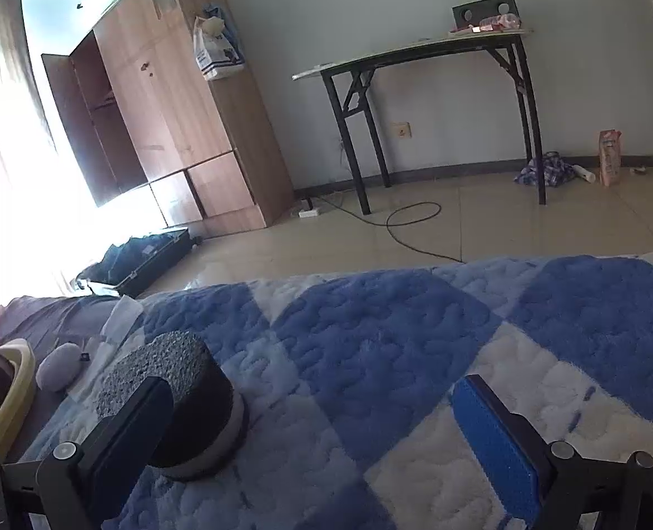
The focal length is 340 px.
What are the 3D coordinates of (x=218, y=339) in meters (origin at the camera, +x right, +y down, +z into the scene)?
(-0.080, 0.055, 0.246)

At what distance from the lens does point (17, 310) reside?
0.52 m

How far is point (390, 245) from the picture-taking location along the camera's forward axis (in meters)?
1.31

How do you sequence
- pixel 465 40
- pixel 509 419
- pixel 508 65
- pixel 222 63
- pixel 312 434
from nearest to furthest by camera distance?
1. pixel 509 419
2. pixel 312 434
3. pixel 465 40
4. pixel 508 65
5. pixel 222 63

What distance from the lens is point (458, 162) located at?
1700 millimetres

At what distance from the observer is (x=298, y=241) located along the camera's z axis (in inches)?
62.08

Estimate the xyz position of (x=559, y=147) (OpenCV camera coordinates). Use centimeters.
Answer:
(122.5, -62.3, 145.2)

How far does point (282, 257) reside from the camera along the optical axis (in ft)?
4.92

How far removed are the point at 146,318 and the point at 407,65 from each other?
1.70 metres

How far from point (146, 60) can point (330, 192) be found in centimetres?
132.5

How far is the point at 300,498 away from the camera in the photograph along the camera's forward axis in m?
0.13

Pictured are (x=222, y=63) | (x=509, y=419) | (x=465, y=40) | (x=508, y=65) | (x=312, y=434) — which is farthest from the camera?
(x=222, y=63)

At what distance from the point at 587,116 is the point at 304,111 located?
5.129 ft

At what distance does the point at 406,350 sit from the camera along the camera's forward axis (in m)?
0.18

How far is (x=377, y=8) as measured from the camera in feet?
4.52

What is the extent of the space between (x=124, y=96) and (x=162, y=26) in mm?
518

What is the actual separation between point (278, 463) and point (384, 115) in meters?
1.82

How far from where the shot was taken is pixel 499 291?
0.629ft

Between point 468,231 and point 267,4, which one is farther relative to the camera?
point 267,4

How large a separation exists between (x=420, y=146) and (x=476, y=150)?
30.1cm

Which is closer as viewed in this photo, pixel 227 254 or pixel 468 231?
pixel 468 231

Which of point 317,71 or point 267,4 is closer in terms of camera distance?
point 317,71

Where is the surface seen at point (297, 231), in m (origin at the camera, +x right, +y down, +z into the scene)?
(-0.140, -0.160, 1.680)
